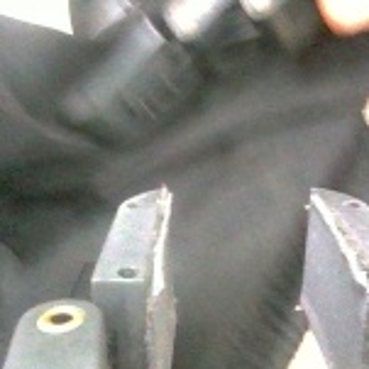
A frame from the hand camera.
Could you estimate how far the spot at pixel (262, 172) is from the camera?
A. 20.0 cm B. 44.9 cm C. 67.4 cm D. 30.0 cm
A
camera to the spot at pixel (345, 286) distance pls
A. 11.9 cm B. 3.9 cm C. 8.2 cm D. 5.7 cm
C
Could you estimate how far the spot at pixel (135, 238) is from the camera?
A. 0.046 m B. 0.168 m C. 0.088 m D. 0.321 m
C
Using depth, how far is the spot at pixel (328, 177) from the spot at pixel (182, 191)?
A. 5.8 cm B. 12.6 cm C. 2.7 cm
A
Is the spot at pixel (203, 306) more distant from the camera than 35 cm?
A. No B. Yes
A
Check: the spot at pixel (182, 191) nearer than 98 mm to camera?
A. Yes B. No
B
